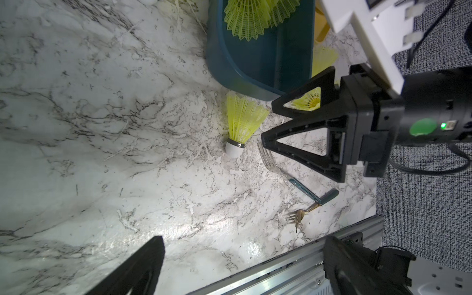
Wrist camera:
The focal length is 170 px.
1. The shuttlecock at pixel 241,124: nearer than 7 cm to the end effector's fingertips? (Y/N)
N.
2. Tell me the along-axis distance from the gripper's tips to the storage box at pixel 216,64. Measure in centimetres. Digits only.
16.2
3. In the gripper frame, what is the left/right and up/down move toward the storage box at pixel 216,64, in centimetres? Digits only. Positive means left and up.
2.9, 8.5
